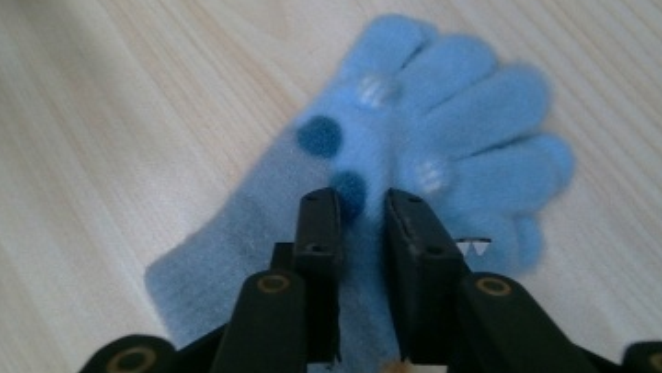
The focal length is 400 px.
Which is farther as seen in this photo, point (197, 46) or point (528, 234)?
point (197, 46)

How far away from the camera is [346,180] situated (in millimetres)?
94

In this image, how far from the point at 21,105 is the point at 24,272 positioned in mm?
65

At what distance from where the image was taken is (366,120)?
9.6 centimetres

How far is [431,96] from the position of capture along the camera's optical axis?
100 millimetres

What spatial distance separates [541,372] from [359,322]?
5.0 cm

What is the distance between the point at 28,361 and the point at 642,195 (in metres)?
0.21

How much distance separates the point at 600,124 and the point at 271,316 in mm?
128

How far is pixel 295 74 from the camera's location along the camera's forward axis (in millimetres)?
144

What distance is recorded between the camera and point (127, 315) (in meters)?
0.14

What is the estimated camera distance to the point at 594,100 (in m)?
0.13

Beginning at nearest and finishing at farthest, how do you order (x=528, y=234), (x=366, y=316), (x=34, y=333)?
(x=366, y=316)
(x=528, y=234)
(x=34, y=333)

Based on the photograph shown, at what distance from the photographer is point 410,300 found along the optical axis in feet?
0.24

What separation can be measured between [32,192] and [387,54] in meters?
0.14

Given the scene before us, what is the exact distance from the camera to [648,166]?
129mm

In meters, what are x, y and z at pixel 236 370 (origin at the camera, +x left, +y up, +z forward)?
(0.012, -0.023, 0.049)

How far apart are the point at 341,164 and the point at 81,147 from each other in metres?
0.11

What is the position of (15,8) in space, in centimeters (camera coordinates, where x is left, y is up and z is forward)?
(12.8, 7.3, 15.8)

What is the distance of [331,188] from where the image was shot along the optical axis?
95mm

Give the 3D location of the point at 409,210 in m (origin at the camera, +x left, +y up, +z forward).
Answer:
(-0.017, -0.005, 0.086)

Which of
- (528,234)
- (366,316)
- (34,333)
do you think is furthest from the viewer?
(34,333)

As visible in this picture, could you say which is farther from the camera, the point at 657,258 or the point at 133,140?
the point at 133,140
